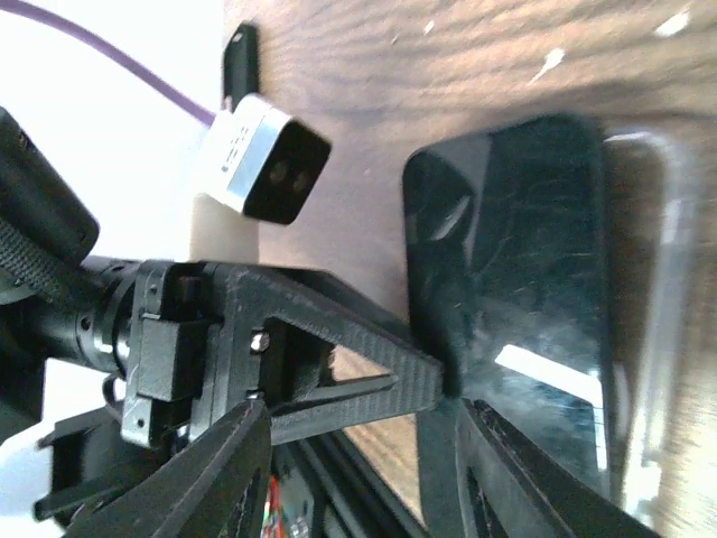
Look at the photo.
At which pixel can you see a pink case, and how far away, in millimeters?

not visible

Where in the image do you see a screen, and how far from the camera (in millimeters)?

515,281, 134 mm

